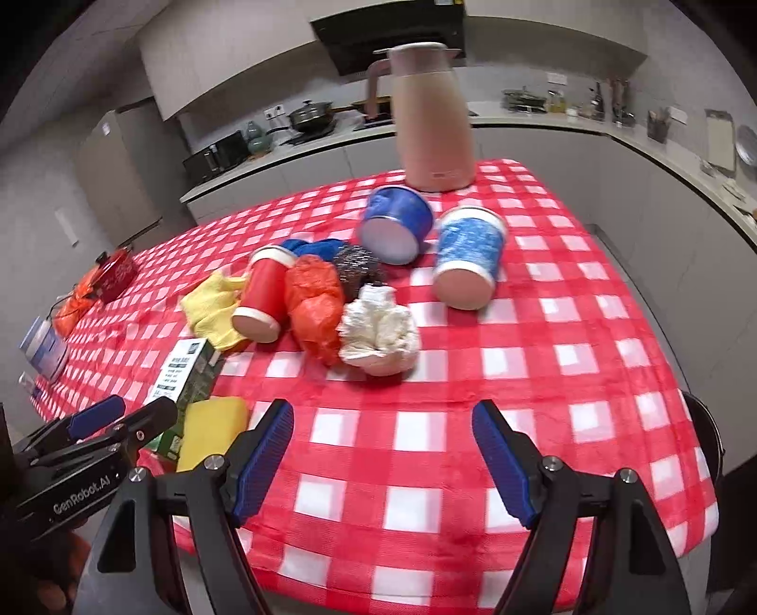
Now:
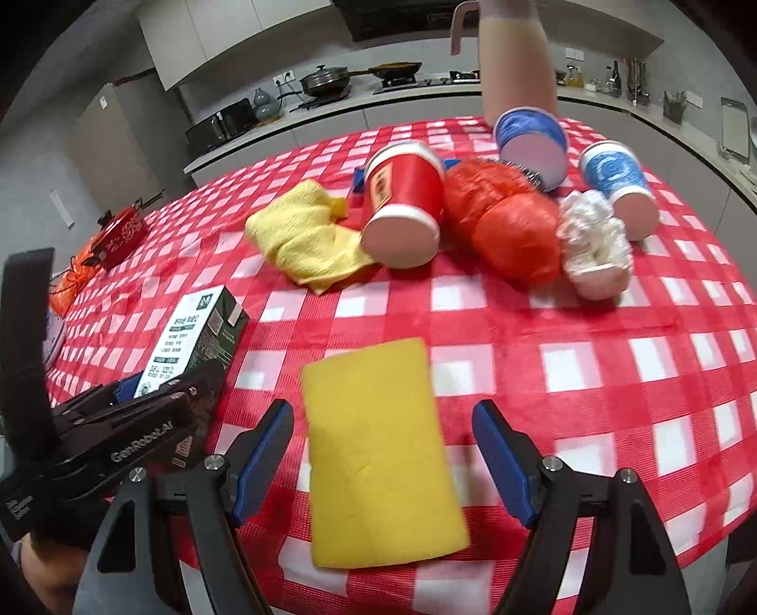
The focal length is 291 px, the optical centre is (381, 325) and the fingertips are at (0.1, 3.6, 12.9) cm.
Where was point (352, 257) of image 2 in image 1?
[235, 333]
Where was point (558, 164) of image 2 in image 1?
[405, 241]
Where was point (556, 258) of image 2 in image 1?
[327, 348]
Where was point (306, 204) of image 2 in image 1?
[215, 291]
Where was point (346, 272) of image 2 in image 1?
[231, 344]
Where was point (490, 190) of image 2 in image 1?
[299, 292]
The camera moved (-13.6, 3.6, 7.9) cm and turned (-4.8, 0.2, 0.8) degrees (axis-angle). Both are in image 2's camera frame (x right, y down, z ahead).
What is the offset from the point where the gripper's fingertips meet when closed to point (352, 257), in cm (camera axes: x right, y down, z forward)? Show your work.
In image 1: (235, 333)
Lens distortion: too large to triangulate
Depth by eye ≈ 20.5 cm
Right of the camera = (x - centre x) · depth / focal length = (352 - 381) · 20.5 / 291 = -2.0 cm
Down from the camera = (y - centre y) · depth / focal length = (257 - 325) · 20.5 / 291 = -4.8 cm
From the fingertips = (right, down, depth) - fingertips = (-2.0, -4.8, 20.5) - (0.1, 3.6, 12.9) = (-2.1, -8.4, 7.6) cm
Between the fingers? no
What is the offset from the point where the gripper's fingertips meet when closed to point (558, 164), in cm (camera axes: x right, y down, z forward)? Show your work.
In image 1: (405, 241)
Lens distortion: too large to triangulate
Depth by eye ≈ 19.6 cm
Right of the camera ≈ 16.1 cm
Down from the camera ≈ -14.5 cm
From the fingertips = (right, down, depth) - fingertips = (16.1, -14.5, 19.6) - (0.1, 3.6, 12.9) = (16.0, -18.1, 6.7) cm
Between the fingers? no
